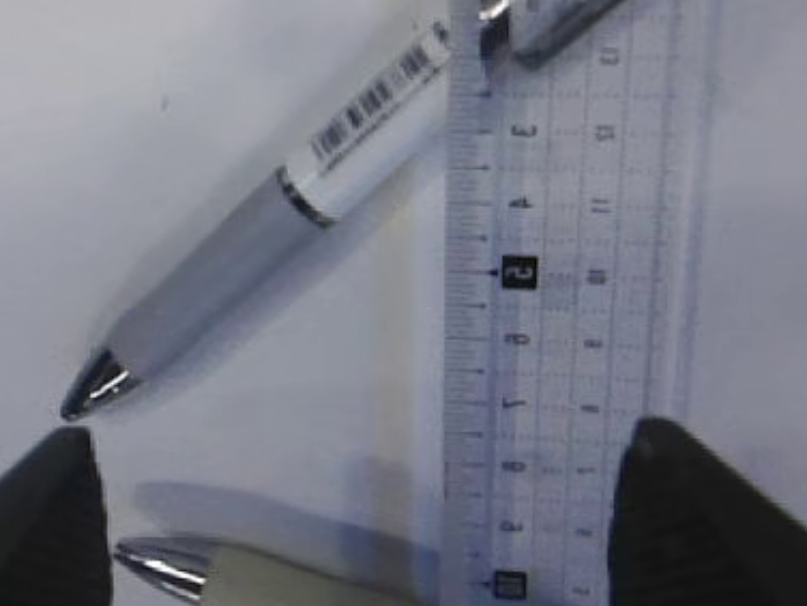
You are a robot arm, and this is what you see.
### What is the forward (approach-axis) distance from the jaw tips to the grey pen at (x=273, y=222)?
4.0 cm

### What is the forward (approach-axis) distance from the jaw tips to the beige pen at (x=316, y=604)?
3.3 cm

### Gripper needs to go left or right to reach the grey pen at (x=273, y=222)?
left

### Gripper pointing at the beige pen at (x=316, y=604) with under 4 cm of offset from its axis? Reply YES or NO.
NO

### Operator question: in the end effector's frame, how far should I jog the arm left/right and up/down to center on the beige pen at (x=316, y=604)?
left 0.5 cm, then down 5.4 cm

